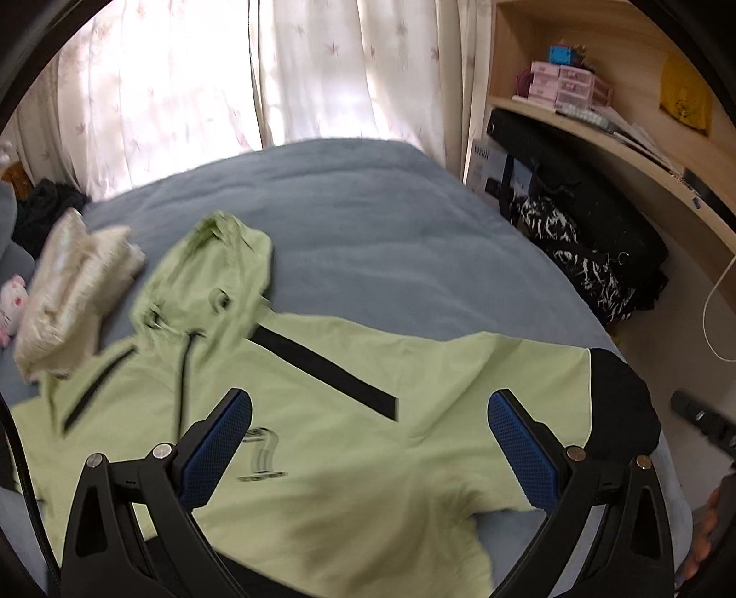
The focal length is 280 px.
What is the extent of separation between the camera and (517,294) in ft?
1.246

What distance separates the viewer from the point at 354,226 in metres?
0.494

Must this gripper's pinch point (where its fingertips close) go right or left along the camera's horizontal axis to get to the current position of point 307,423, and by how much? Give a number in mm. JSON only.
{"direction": "left", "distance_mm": 54}

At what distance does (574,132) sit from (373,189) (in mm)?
573

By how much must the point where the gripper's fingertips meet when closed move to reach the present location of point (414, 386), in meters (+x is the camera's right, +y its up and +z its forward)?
(0.052, -0.043, 0.153)

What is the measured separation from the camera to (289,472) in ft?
0.738

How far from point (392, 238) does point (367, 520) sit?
0.409m

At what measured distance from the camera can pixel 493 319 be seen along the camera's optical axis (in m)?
0.349

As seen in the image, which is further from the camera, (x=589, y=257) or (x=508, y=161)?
(x=508, y=161)

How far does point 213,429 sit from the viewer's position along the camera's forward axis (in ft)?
0.257

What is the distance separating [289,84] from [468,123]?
2.312 feet

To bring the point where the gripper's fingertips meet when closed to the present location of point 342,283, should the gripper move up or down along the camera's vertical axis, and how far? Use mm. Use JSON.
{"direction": "up", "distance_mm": 74}

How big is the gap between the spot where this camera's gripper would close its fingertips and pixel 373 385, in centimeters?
16.3

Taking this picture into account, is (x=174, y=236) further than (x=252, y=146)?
No

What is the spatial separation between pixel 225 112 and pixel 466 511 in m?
1.265

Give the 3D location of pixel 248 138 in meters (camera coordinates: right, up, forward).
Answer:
(-0.452, 0.680, 0.901)

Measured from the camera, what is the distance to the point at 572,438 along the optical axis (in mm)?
226

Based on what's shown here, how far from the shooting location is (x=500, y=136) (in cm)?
74.9

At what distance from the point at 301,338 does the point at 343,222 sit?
0.869 feet

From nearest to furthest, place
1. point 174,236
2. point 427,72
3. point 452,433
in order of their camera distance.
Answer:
point 452,433
point 174,236
point 427,72

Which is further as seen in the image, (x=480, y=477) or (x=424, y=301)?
(x=424, y=301)

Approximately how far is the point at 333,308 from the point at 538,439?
309 millimetres

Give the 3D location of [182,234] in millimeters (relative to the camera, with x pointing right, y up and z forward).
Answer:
(-377, 159, 490)

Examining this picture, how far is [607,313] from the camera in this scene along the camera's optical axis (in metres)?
0.503

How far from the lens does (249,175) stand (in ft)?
2.269

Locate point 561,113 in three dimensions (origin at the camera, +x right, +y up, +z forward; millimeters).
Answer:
(551, 552, 500)

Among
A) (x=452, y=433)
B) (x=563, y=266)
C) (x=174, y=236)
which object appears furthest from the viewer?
(x=563, y=266)
